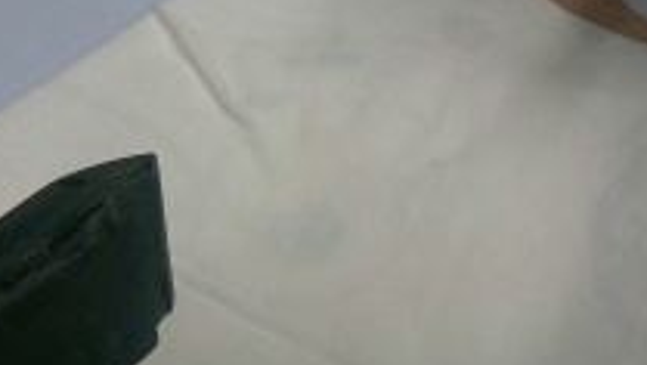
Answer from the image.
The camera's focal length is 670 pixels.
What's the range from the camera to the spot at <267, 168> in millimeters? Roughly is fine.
204
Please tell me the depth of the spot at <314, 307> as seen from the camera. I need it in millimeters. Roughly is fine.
174
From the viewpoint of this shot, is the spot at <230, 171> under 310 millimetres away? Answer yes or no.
yes
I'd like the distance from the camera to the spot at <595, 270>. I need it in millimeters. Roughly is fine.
178
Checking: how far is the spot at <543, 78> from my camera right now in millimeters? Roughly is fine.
232
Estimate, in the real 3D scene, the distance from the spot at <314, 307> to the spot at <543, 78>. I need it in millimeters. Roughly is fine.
121
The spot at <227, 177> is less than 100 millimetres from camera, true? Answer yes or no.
no
